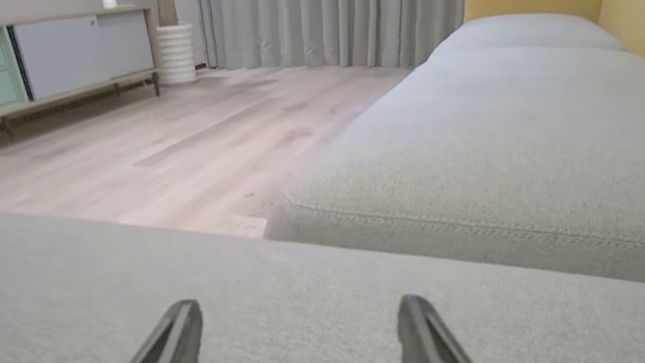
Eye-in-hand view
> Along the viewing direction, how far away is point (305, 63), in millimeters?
Around 3831 mm.
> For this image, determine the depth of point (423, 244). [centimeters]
Around 45.9 cm.
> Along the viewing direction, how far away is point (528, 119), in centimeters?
Around 63.2 cm.
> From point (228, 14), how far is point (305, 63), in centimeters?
Around 69.3 cm.
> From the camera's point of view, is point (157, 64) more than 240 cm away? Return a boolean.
True
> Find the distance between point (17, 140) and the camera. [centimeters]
Around 222.4 cm.
